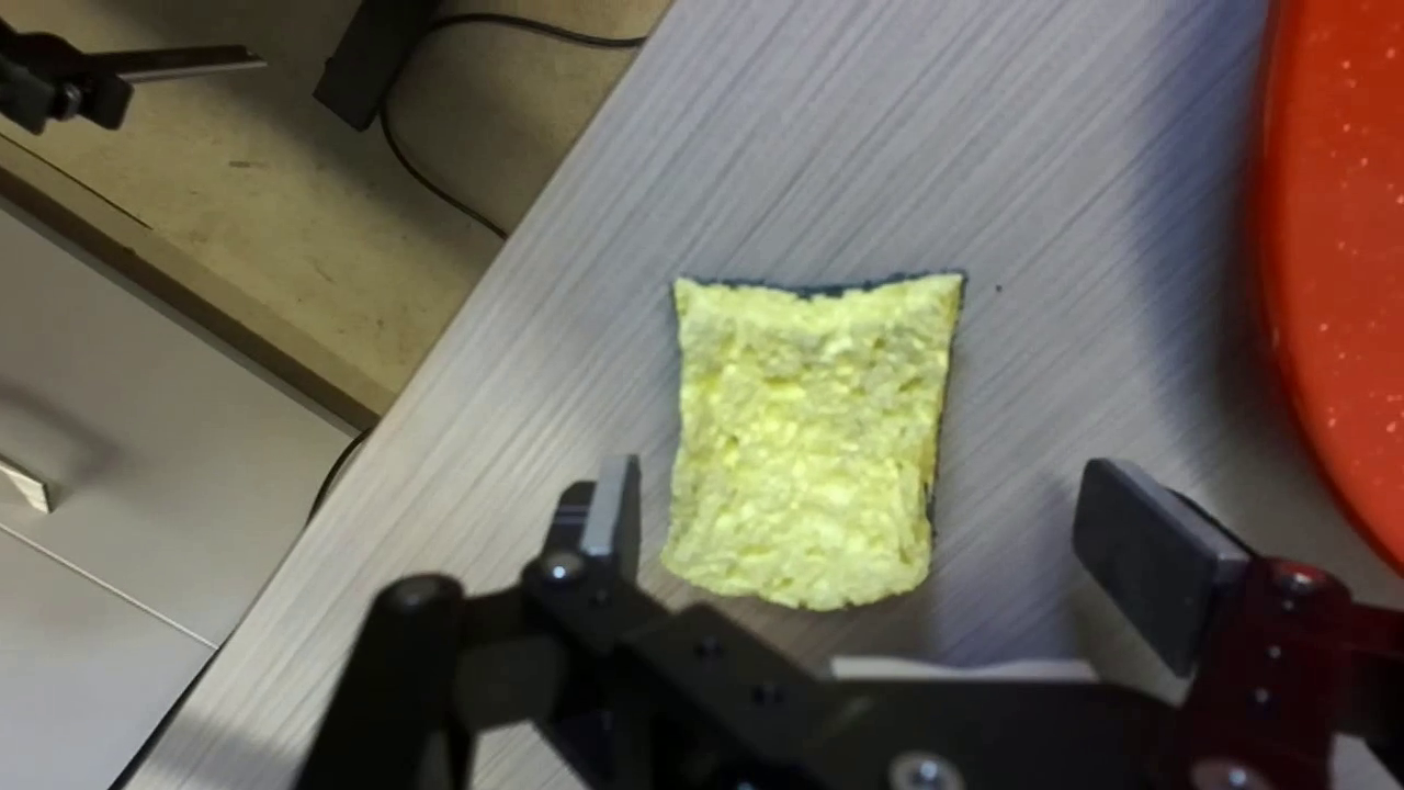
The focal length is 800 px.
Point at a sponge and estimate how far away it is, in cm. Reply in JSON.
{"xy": [812, 398], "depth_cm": 14.7}
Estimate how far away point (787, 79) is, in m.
0.140
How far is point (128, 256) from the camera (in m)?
1.169
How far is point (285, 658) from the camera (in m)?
0.208
